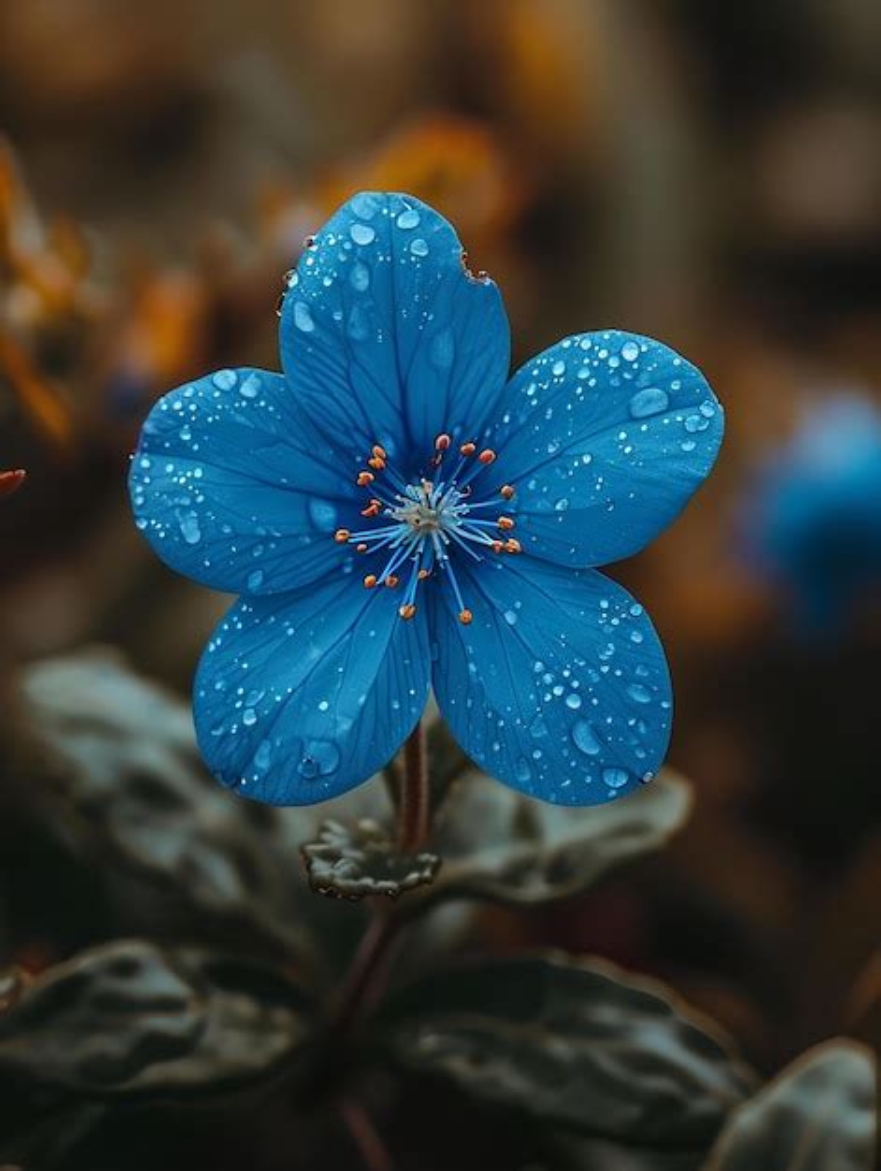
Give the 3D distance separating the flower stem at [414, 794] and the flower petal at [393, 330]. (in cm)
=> Straight line: 3 cm.
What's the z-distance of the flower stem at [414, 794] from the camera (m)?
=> Maybe 0.16 m.
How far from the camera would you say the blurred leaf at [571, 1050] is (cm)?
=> Depth: 17 cm.
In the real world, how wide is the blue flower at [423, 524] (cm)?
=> Around 4 cm across.
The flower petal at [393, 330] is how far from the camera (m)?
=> 0.16 m or so.
